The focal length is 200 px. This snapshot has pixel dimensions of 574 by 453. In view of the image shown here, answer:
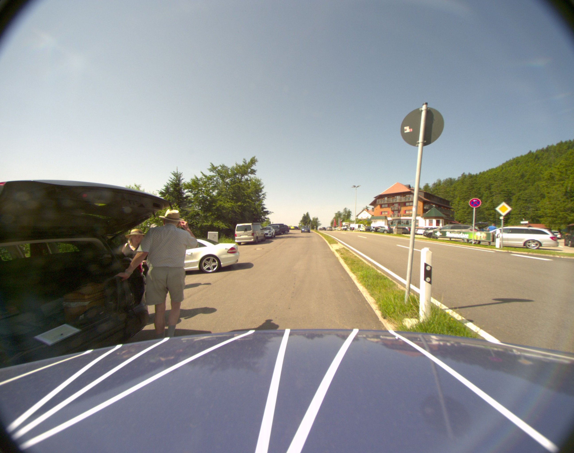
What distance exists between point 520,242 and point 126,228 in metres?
20.6

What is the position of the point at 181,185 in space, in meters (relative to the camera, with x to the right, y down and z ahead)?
(-11.52, -4.70, 21.85)

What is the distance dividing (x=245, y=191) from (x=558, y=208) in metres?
64.6

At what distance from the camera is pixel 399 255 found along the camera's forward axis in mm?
10455

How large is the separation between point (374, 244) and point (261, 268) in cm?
1094

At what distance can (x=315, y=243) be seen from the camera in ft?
60.1

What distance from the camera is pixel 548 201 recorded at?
4439 cm

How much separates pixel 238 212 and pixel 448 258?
19331mm

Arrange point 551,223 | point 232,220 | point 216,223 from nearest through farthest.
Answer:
point 216,223 < point 232,220 < point 551,223

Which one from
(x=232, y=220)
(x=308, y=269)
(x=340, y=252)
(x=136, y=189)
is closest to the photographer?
(x=308, y=269)

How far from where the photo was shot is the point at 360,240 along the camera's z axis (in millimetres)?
19165

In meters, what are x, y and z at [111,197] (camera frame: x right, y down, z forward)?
(-13.93, -2.43, 15.88)

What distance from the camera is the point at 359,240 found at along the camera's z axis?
20004 mm

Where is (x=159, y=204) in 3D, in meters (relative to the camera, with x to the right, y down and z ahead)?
(-11.78, -2.21, 18.43)

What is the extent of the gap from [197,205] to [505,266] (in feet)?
84.8

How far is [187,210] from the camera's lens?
19.4m

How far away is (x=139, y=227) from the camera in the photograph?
2357 mm

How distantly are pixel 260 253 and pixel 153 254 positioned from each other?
1054cm

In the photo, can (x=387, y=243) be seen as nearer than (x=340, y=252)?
No

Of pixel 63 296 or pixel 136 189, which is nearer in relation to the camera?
pixel 63 296

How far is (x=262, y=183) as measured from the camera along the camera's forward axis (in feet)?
112

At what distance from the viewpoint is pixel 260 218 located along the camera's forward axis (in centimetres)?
3102

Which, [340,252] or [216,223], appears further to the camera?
[216,223]
